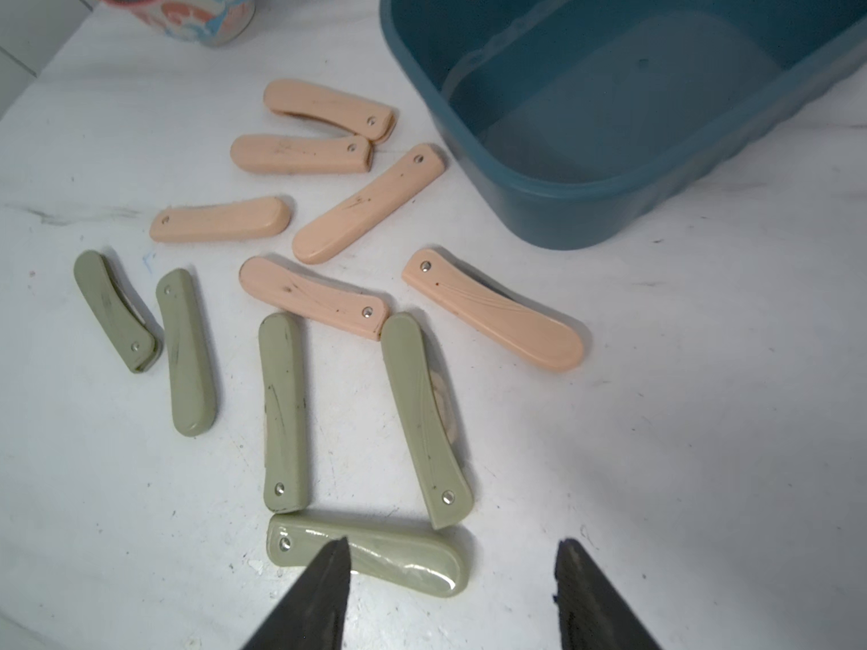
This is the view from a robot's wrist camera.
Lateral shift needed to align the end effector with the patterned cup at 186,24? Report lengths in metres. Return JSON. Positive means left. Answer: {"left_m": 0.184}
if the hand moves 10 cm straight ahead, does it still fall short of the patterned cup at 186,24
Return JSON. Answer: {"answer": true}
